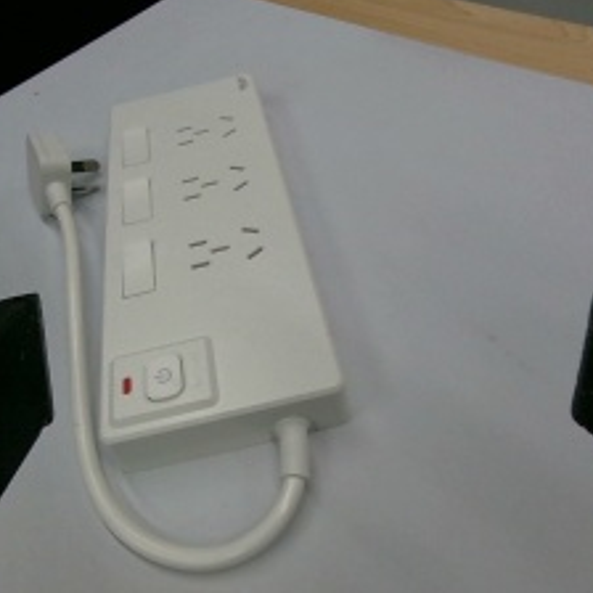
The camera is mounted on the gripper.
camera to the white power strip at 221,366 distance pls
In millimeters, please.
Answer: 203 millimeters.
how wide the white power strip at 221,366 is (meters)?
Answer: 0.083 meters.
